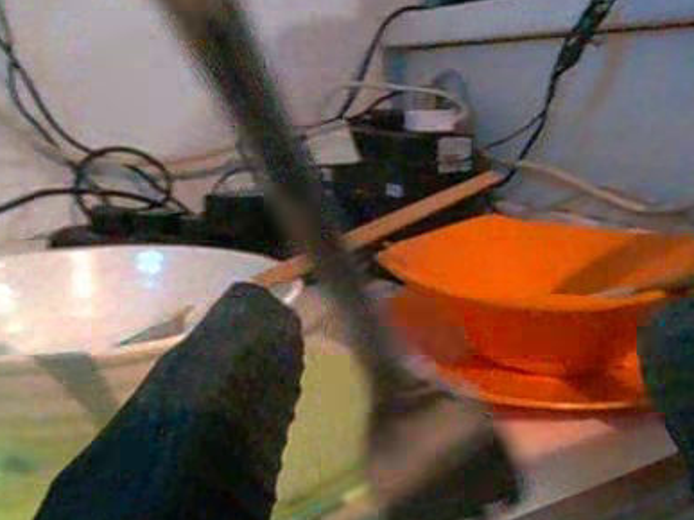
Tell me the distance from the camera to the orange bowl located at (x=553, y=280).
43.7 cm
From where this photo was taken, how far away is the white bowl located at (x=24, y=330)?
32.9 cm
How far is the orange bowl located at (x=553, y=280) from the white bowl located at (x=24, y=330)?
28.8 cm
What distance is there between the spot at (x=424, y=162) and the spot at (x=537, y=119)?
11.0 cm
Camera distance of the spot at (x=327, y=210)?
11.0 cm
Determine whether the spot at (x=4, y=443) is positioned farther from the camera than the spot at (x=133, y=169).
no
